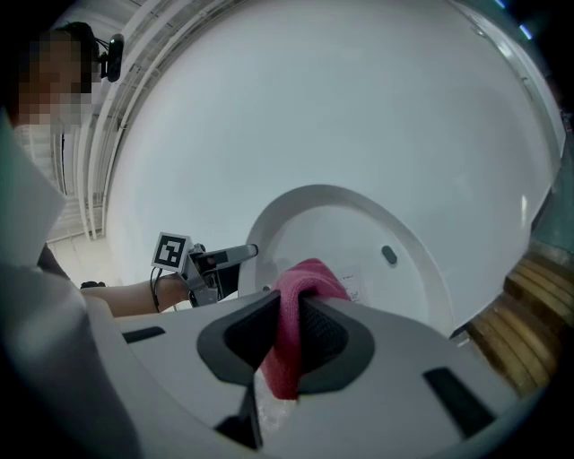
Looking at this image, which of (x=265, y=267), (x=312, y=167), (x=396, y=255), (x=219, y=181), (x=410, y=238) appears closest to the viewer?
(x=410, y=238)

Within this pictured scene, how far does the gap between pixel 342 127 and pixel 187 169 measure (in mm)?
627

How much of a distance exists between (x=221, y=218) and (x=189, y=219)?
194mm

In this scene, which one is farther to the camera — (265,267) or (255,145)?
(255,145)

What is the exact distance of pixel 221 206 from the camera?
0.46m

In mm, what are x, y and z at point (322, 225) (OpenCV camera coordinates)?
(70, -4, 263)

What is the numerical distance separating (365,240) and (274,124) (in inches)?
16.89

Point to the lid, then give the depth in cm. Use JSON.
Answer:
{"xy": [359, 234], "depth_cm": 24.0}

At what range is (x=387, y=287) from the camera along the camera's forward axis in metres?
0.22

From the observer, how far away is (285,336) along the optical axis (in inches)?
3.41

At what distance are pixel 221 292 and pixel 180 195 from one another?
533mm

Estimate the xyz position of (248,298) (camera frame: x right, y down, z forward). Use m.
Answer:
(-0.027, 0.050, 0.086)

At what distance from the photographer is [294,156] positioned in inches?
14.96

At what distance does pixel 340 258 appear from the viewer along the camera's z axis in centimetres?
25.1

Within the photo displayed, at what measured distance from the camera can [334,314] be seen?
0.07m

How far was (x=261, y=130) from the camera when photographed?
388 mm

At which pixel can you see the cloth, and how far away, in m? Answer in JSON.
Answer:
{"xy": [291, 315], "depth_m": 0.090}

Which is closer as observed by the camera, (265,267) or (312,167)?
(265,267)

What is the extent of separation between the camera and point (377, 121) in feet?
0.96
